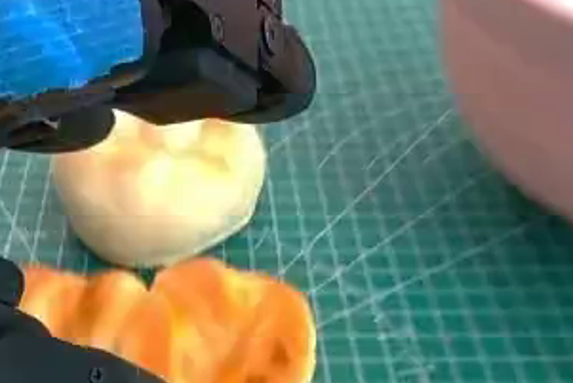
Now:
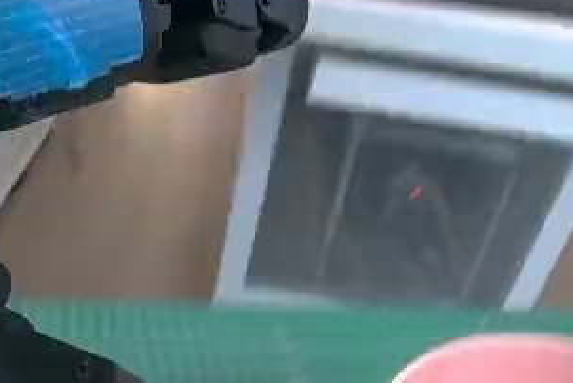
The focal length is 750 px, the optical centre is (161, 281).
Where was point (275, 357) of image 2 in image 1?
out of view
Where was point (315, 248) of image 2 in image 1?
hidden
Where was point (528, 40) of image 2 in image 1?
out of view
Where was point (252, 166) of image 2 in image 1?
out of view
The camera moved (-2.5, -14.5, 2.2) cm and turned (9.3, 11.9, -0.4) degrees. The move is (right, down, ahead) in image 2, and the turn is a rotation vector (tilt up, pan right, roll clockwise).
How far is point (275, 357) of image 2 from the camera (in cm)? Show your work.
Same point in image 1: out of view, so can't triangulate
Estimated depth ≈ 44.7 cm
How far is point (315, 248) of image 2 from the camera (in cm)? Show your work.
Same point in image 1: hidden, so can't triangulate
Estimated depth ≈ 112.1 cm
